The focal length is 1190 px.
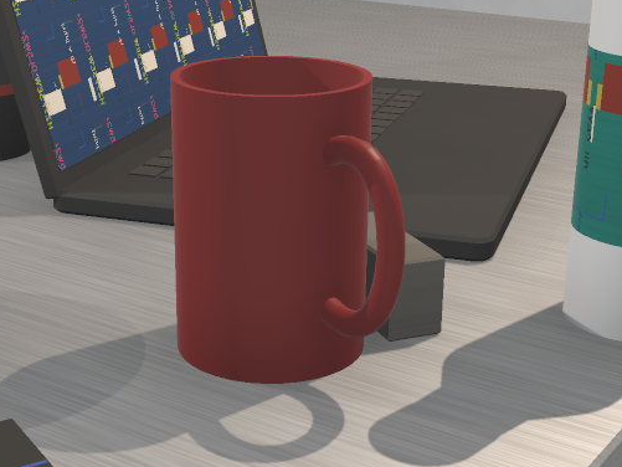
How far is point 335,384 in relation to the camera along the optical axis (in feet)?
1.457

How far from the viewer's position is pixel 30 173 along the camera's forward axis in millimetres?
701

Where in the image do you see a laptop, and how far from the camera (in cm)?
[198, 4], 82.5 cm

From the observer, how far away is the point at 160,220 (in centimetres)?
61.2

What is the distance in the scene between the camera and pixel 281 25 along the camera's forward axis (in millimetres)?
1210

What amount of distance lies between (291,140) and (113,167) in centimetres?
27.9

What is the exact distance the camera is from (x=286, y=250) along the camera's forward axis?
42.7 cm

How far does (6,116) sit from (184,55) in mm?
134

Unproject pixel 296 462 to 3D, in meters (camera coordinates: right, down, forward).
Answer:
(-0.005, 0.075, 0.389)

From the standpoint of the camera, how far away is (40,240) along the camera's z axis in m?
0.590

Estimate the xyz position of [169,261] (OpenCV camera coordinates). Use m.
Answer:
(-0.068, 0.013, 0.565)

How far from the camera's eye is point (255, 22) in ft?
3.019

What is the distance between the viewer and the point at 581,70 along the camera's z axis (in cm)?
101.1

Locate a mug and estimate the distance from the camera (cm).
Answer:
(279, 217), 42.2 cm
